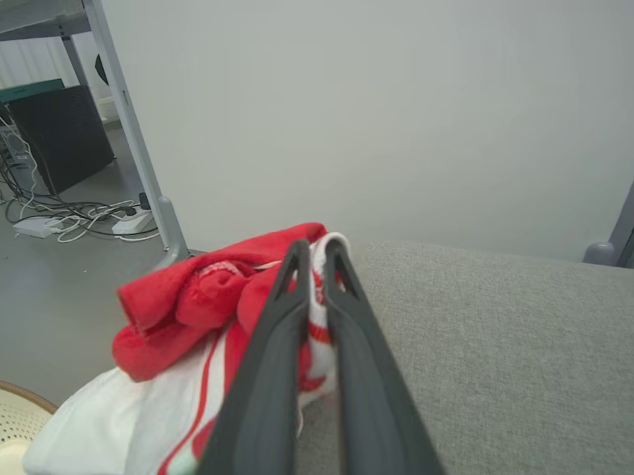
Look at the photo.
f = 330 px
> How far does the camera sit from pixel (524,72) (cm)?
45.0 centimetres.
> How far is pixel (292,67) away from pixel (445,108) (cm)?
27.4 centimetres.
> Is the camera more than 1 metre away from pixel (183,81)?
No.
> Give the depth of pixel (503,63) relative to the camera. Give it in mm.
454 millimetres.
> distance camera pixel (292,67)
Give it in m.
0.570 metres.
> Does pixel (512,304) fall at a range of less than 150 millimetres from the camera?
No.
